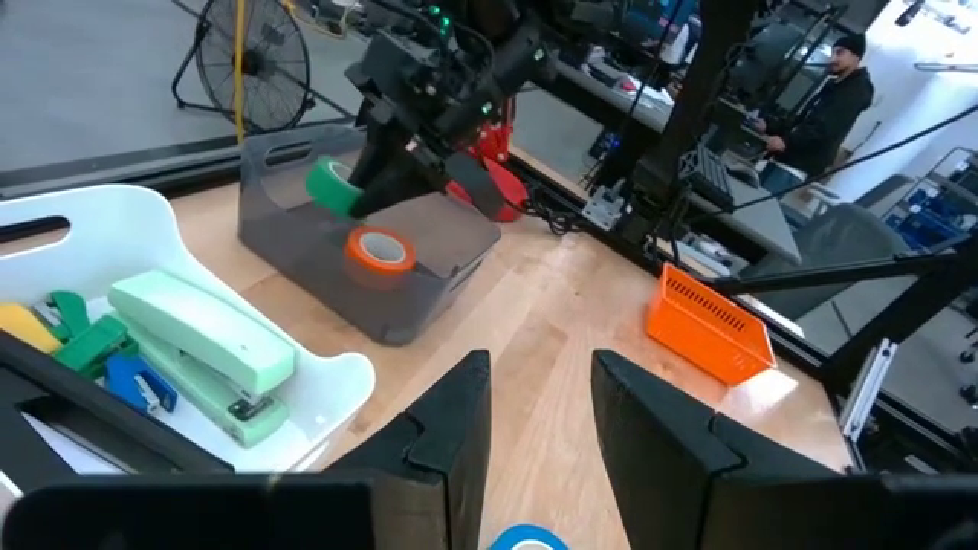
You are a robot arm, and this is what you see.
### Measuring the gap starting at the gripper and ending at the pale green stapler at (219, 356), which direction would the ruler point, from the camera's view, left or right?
Left.

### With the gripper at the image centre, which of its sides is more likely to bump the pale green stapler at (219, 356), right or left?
Left.

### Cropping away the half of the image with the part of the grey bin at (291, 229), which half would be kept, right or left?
Right.

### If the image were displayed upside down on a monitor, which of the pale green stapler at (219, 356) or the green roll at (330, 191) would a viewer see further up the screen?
The pale green stapler.

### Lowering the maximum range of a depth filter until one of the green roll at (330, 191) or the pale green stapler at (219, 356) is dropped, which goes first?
The green roll.

